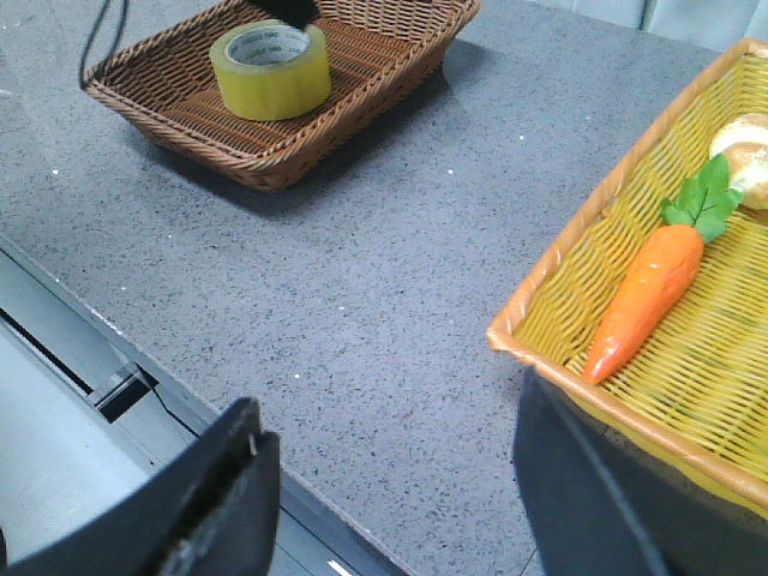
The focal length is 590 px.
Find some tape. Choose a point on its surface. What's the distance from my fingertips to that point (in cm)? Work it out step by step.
Where the fingertips would meet: at (395, 436), depth ≈ 11.7 cm
Tape: at (270, 69), depth ≈ 53.2 cm
Forward = object depth − fingertip depth = 53.2 − 11.7 = 41.5 cm
Right of the fingertips ≈ -10.1 cm
Down from the fingertips ≈ -21.6 cm
Straight-line distance = √(forward² + right² + down²) = √(41.5² + (-10.1)² + (-21.6)²) = 47.9 cm
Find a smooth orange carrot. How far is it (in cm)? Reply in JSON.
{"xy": [648, 293], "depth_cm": 37.9}
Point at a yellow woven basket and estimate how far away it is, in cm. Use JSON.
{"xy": [565, 300], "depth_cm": 37.0}
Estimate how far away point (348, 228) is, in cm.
48.7
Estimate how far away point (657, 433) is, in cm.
28.2
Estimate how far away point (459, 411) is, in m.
0.37
